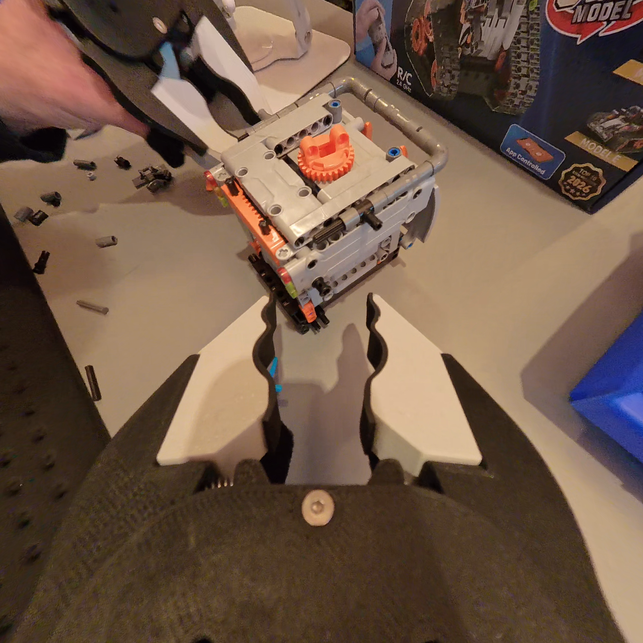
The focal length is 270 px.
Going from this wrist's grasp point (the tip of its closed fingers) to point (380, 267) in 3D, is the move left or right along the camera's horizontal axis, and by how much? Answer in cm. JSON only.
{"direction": "right", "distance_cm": 4.9}

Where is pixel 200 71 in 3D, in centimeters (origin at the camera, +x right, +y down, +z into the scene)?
(-8.5, -17.5, 18.9)

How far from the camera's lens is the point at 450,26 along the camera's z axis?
22.4cm

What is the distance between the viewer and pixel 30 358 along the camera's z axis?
20.9 cm

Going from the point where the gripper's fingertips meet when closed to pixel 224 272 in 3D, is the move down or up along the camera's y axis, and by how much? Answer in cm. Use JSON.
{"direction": "up", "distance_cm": 2.9}

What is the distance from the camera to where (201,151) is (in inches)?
7.44

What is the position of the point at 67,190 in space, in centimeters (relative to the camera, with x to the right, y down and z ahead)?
(-28.1, -14.5, 29.9)

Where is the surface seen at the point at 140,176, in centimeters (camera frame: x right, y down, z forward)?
(-19.4, -15.6, 29.0)

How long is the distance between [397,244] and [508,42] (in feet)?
0.581

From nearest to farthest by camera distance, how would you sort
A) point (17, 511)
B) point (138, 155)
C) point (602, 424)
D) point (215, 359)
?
point (215, 359) → point (602, 424) → point (17, 511) → point (138, 155)

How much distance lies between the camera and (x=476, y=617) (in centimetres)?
3.8

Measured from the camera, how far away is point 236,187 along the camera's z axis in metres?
0.142

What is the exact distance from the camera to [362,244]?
0.480ft

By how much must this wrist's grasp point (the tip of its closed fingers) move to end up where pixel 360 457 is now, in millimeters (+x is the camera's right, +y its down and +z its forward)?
(25, 105, 27)

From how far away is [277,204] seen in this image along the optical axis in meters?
0.128

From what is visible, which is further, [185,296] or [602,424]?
[185,296]

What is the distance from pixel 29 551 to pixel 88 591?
0.675ft

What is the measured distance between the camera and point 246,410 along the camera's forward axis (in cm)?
7.2

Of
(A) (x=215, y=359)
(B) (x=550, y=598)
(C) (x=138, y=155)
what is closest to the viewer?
(B) (x=550, y=598)

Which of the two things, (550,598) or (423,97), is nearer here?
(550,598)

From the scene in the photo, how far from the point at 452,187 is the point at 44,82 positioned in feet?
0.993

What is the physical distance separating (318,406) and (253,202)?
0.138 m

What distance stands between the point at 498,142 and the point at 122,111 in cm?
30.4

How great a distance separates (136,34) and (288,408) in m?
0.244

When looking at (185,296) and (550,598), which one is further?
(185,296)

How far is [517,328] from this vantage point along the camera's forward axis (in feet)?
0.653

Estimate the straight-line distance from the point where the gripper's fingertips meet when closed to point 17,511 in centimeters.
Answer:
23.2
